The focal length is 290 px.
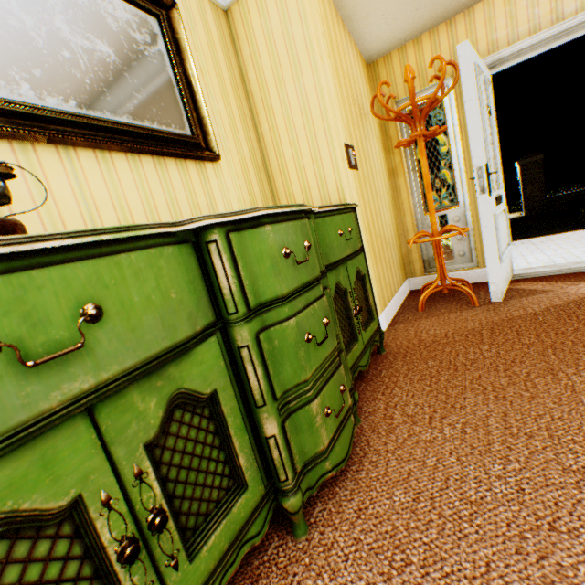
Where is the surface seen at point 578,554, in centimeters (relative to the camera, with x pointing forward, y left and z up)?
(84, -82, -75)

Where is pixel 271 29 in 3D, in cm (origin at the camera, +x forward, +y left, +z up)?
(228, 16, 205)

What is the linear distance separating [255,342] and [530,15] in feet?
13.2

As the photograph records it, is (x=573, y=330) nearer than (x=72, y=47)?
No

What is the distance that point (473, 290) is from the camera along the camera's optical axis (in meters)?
3.30

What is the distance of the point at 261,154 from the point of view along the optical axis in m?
2.62

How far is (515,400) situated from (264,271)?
146 centimetres

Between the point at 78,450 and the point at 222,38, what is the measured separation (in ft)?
9.66

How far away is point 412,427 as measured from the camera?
1.49m

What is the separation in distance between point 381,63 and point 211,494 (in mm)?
4333

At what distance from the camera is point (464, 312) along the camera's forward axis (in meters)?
2.76

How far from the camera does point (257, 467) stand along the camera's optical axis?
100 centimetres

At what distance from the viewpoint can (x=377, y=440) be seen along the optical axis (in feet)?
4.81

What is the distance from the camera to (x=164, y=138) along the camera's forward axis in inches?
68.6

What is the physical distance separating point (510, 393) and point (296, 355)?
1.27 metres

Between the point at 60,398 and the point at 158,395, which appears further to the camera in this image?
the point at 158,395

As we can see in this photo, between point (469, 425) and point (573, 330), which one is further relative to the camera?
point (573, 330)

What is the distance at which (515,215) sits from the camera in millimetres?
14164

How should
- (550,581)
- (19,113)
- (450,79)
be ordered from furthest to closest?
(450,79) > (19,113) > (550,581)

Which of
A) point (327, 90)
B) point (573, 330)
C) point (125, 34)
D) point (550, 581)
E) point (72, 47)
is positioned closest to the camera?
point (550, 581)

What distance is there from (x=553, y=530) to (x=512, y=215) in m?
17.5

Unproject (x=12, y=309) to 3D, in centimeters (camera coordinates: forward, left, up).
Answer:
(51, 49, -3)

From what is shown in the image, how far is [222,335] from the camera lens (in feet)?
3.14
